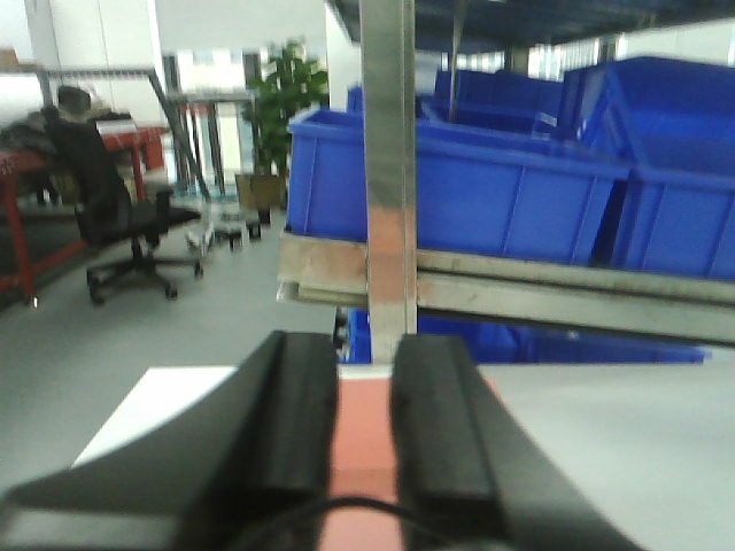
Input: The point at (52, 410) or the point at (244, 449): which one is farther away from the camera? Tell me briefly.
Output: Probably the point at (52, 410).
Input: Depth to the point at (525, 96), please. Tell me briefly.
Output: Roughly 1433 mm.
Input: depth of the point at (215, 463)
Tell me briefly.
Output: Close to 68 mm.
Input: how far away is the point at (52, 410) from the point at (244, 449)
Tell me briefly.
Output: Straight line: 2528 mm.
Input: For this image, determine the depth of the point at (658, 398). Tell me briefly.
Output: Roughly 744 mm from the viewpoint.
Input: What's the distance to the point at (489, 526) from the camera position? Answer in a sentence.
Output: The point at (489, 526) sits about 64 mm away.
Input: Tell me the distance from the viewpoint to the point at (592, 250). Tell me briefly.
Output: Somewhere near 824 mm.
